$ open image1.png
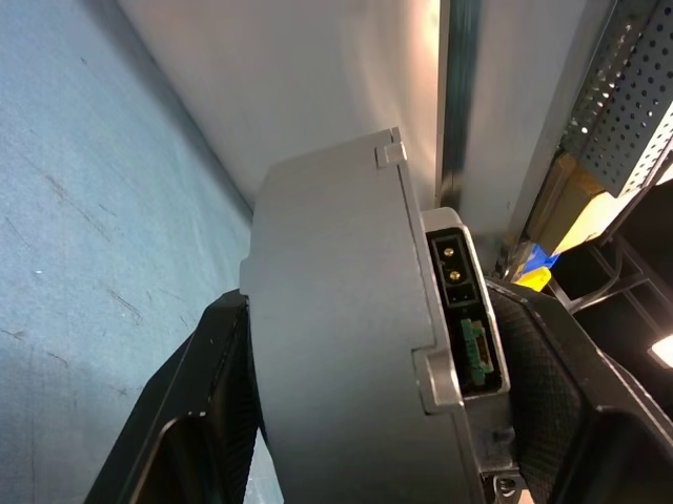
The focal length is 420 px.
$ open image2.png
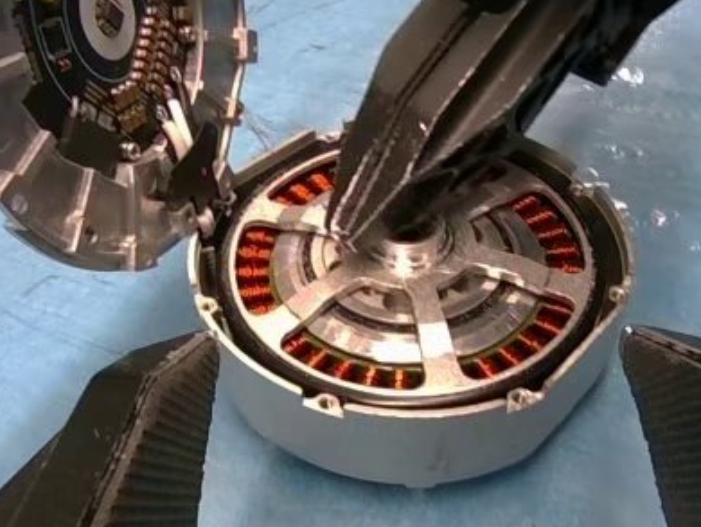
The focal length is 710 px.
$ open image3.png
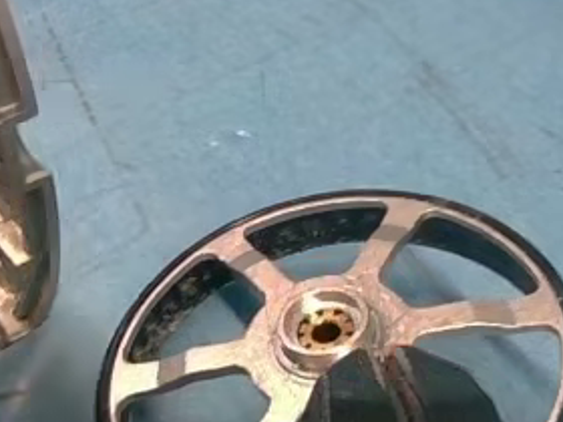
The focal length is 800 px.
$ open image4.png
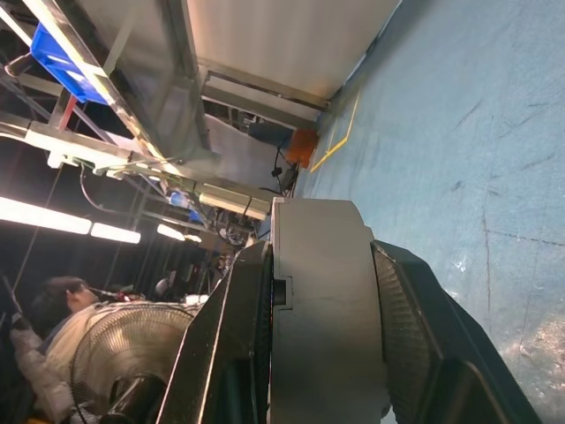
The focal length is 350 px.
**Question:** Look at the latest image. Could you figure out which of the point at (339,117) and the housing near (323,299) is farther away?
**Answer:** The point at (339,117)

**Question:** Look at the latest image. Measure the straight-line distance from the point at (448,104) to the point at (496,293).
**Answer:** 19.9 centimetres

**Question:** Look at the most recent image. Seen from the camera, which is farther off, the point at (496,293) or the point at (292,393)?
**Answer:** The point at (496,293)

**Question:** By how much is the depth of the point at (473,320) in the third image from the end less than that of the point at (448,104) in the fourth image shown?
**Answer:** 18.3 centimetres

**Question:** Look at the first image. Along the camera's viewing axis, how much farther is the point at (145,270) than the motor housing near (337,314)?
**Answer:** 19.4 centimetres

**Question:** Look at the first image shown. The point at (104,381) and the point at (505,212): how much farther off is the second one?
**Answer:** 58.0 centimetres

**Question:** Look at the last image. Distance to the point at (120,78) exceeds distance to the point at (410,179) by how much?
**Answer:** 26.0 centimetres

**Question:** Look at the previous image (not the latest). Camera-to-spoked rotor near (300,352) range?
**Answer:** 11.8 centimetres

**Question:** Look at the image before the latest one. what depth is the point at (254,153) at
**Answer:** 20.1 centimetres

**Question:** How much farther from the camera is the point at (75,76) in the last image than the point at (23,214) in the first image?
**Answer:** 41.7 centimetres

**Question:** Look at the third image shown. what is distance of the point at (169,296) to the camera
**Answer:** 15.4 centimetres

